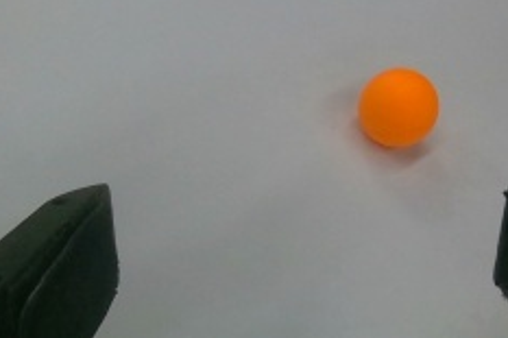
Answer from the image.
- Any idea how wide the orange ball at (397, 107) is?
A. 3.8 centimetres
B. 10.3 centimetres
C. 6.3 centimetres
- A. 3.8 centimetres
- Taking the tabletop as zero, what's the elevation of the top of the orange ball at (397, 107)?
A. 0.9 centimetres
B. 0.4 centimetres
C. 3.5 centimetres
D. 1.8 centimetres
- C. 3.5 centimetres
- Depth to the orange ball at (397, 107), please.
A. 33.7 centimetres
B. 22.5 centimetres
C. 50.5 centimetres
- B. 22.5 centimetres
